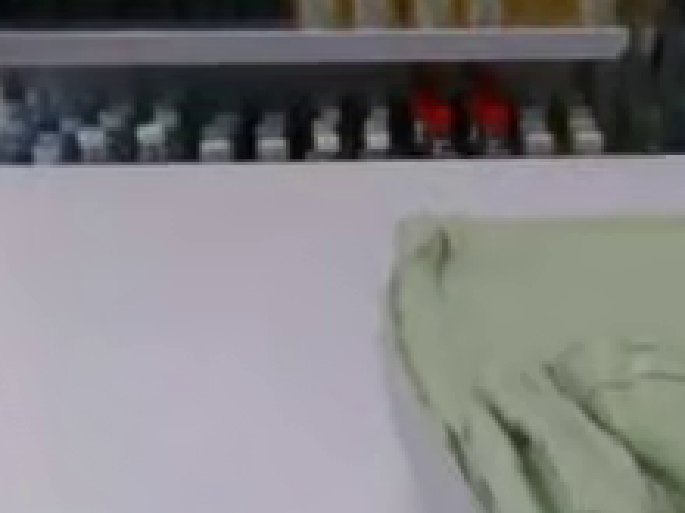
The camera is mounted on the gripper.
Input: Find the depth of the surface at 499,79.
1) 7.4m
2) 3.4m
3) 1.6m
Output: 3
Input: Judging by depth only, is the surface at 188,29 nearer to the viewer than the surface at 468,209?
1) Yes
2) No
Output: 2
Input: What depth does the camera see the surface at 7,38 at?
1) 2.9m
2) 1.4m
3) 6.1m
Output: 2
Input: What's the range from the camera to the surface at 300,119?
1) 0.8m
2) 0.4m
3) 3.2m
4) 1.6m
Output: 4
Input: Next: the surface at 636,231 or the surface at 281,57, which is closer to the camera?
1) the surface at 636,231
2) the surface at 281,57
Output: 1
